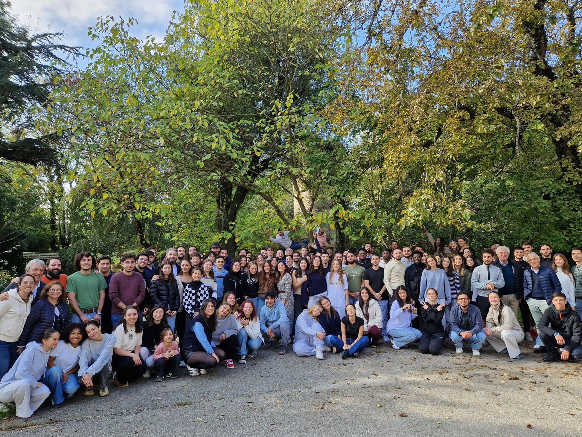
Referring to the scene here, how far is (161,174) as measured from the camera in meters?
9.84

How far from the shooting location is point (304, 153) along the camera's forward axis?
34.7 ft

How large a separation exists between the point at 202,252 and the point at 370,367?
371 inches

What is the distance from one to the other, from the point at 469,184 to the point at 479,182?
1.00 feet

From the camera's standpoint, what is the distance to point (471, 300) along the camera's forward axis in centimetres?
751

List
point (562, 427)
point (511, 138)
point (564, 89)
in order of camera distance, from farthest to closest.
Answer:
point (511, 138) > point (564, 89) > point (562, 427)

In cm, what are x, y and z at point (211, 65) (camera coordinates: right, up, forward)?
(-213, 409, 1046)

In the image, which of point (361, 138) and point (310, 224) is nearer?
point (310, 224)

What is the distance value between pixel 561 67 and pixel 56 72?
1344cm

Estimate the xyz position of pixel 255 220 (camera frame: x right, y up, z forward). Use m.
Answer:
(-1.12, -0.05, 12.35)

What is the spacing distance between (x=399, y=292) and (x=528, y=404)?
3113 mm

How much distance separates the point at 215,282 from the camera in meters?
7.06

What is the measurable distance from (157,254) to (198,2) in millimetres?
9476

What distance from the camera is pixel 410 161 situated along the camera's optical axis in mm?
8521

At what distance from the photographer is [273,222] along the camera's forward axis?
12139 mm

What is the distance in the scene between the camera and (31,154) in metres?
11.7

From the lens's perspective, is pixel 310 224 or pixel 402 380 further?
pixel 310 224

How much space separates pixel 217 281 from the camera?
7390 mm

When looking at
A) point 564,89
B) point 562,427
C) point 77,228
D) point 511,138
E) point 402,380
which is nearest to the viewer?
point 562,427

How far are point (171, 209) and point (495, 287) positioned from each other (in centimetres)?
854

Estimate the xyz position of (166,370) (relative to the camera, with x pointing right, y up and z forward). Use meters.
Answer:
(-1.80, -2.20, 5.69)

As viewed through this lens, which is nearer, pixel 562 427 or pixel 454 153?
pixel 562 427

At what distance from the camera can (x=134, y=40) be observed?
8.96 meters
